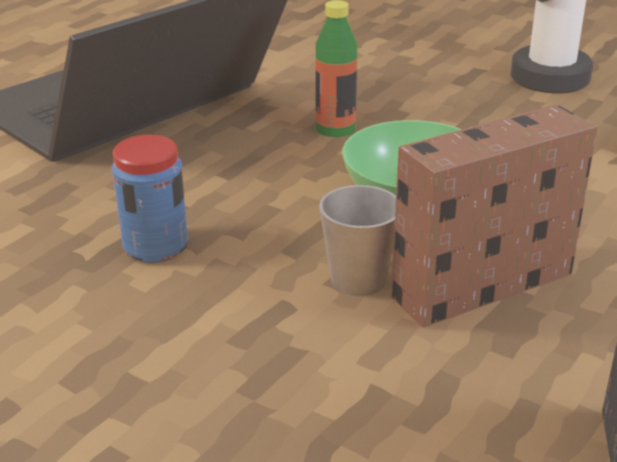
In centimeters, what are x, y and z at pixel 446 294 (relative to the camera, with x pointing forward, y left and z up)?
(94.5, -13.9, -6.4)

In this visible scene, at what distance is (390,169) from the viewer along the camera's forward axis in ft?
3.960

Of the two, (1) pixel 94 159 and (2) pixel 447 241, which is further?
(1) pixel 94 159

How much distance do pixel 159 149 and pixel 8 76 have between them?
606 mm

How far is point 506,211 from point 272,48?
0.768 meters

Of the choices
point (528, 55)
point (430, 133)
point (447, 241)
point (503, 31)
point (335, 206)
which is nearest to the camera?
point (447, 241)

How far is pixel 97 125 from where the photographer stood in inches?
49.52

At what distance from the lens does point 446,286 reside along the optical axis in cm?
93.9

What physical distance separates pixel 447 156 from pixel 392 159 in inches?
13.09

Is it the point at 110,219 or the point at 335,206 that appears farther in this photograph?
the point at 110,219

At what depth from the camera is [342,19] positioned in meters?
1.240

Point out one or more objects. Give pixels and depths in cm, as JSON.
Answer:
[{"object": "laptop", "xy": [140, 74], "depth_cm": 123.0}, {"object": "box", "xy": [488, 211], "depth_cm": 91.6}]

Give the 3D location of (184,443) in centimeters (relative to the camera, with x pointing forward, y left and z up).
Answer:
(82.0, 10.8, -18.5)

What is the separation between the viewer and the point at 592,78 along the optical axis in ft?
4.860

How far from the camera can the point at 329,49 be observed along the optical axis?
4.091 feet

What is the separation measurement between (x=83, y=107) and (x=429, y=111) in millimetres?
499

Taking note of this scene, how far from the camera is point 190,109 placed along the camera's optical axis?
1.390 metres

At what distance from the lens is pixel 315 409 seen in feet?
2.805
